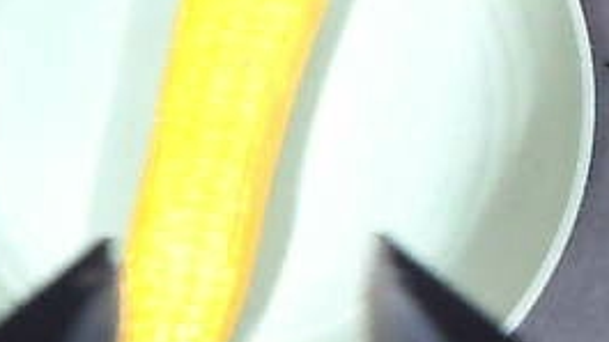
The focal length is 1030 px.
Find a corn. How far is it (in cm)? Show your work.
Pixel: (228, 148)
Edges: (151, 140), (277, 175)
Span in pixels = √((277 − 151)² + (175 − 140)²) = 131 px
Physical span ≈ 3.6 cm
Distance = focal length × physical span ÷ span in pixels = 1030 × 3.6 ÷ 131 = 28.3 cm
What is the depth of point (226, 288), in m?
0.26
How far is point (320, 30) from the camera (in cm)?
30.5
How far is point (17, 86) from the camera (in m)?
0.31
